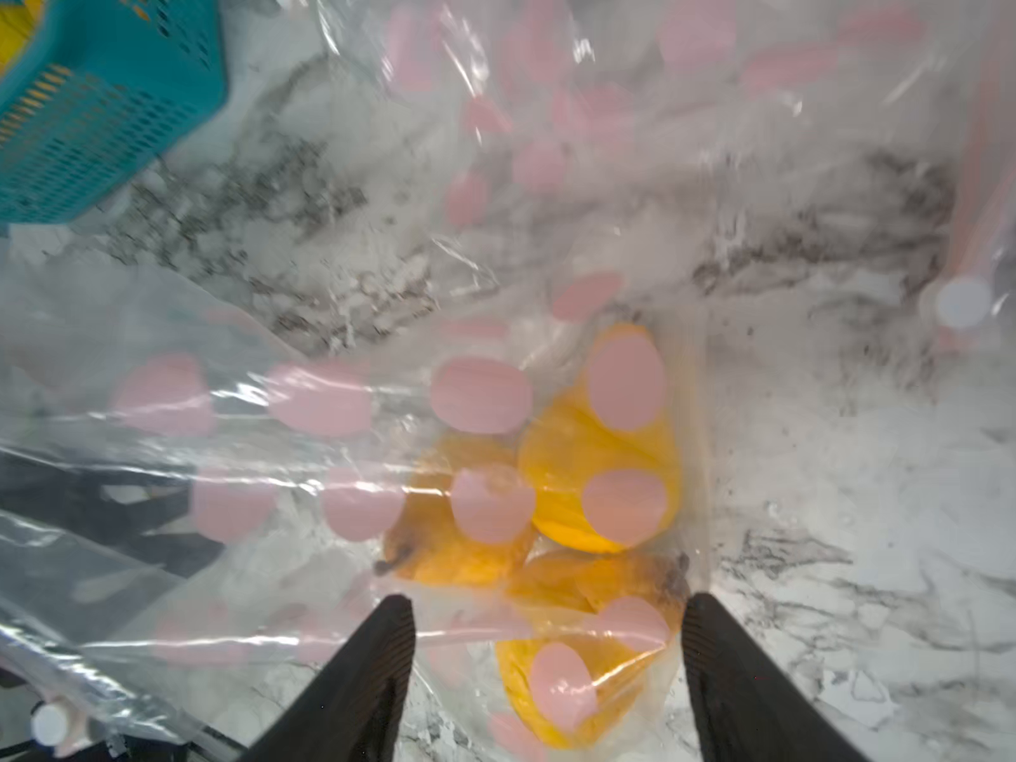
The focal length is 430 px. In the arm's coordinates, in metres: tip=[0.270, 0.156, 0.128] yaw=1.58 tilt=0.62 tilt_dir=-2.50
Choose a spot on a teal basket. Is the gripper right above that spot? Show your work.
Teal basket: at (111, 83)
Going straight down, the gripper lands at: (636, 498)
Gap right in the picture: about -0.312 m
Gap up in the picture: about 0.227 m
Picture right, in the arm's axes = (cos(yaw), sin(yaw)) = (cos(1.58), sin(1.58)) = (-0.009, 1.000)
Picture up, in the arm's axes = (-sin(yaw), cos(yaw)) = (-1.000, -0.009)
Move = gap right * picture right + gap up * picture up = -0.312 * (-0.009, 1.000) + 0.227 * (-1.000, -0.009) = (-0.224, -0.314) m
Goal = tip + move = (0.270, 0.156) + (-0.224, -0.314) = (0.046, -0.158) m
Distance to move = sqrt((-0.224)^2 + (-0.314)^2) = 0.386 m
Lined up (within 0.02 m)? 0.386 >= 0.02, so no
